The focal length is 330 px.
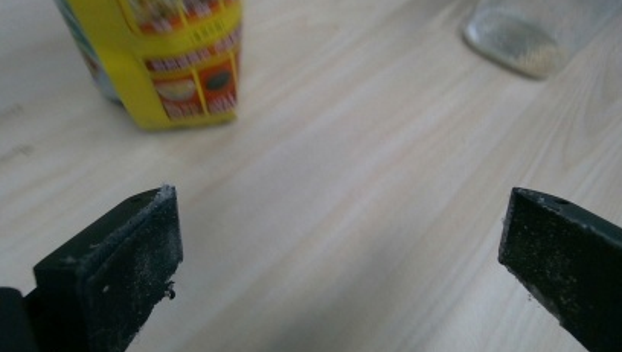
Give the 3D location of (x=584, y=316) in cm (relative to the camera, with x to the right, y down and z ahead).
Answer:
(5.1, 2.6, 6.1)

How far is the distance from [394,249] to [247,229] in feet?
0.22

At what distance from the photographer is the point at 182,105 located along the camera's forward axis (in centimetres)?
14.8

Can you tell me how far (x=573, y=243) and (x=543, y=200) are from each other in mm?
14

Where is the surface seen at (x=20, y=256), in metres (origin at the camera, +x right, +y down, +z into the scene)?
(-0.114, 0.032, 0.129)

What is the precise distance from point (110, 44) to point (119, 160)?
2.35 inches

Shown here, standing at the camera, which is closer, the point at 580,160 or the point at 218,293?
the point at 218,293

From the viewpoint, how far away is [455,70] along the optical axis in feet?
0.72

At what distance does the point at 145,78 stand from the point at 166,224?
0.08m

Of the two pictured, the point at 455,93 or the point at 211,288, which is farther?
the point at 455,93

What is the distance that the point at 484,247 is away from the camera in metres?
0.16

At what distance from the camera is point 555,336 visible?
0.14 metres

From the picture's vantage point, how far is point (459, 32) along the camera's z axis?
24.5 centimetres

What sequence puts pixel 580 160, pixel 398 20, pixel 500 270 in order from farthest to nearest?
pixel 398 20
pixel 580 160
pixel 500 270

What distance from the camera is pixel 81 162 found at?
0.15 m

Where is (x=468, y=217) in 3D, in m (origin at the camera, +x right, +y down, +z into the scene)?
(0.079, 0.021, 0.165)

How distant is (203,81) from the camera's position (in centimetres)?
14.0

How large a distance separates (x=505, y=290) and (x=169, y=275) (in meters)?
0.14

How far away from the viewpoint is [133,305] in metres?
0.07

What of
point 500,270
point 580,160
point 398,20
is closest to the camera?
point 500,270

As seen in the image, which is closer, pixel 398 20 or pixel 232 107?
pixel 232 107

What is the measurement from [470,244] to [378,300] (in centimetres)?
5.5

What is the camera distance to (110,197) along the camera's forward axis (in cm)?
14.6
